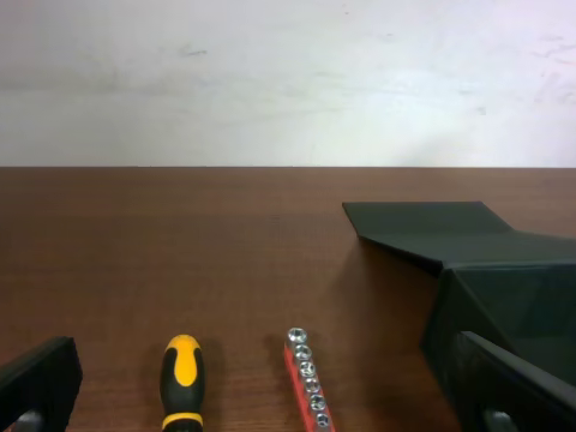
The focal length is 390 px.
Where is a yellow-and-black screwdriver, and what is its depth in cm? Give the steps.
Position in the image: (184, 364)
Edges: (160, 383), (204, 383)
Size in the image = 204 - 160 = 44 px
Physical size: about 2.9 cm
Depth = focal length * physical size / size in the image = 390 * 2.9 / 44 = 25.7 cm
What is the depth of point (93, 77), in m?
0.548
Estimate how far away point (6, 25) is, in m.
0.504
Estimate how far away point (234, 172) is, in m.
0.625
